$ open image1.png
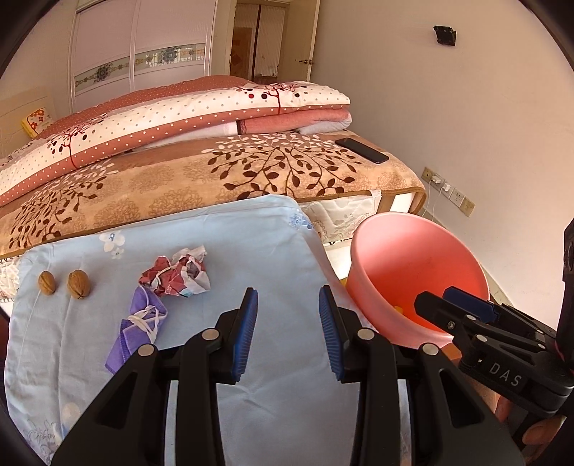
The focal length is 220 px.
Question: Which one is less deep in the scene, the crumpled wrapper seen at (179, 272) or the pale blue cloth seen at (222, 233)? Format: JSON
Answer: {"value": "crumpled wrapper"}

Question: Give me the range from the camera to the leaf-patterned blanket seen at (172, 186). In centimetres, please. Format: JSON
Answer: {"value_cm": 36.8}

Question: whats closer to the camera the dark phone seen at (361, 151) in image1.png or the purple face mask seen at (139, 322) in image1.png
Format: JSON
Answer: {"value": "purple face mask"}

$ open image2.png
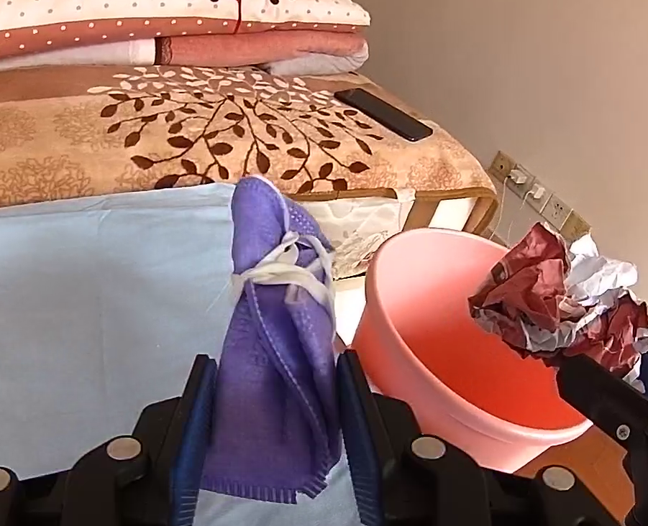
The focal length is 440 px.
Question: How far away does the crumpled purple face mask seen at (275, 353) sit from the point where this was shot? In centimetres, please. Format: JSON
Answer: {"value_cm": 10.8}

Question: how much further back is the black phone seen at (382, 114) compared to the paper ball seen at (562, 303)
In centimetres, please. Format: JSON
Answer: {"value_cm": 48.4}

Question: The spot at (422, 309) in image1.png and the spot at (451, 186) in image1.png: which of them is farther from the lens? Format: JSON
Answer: {"value": "spot at (451, 186) in image1.png"}

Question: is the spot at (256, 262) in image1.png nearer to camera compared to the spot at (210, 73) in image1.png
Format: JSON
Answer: {"value": true}

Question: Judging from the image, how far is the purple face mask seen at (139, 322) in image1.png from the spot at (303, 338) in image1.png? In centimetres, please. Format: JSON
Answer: {"value_cm": 16.0}

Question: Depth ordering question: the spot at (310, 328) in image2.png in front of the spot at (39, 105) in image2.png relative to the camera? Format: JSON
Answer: {"value": true}

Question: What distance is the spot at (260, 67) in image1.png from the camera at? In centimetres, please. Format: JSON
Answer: {"value_cm": 266.1}

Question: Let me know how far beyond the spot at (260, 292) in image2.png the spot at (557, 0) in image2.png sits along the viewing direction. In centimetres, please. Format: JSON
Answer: {"value_cm": 99.3}

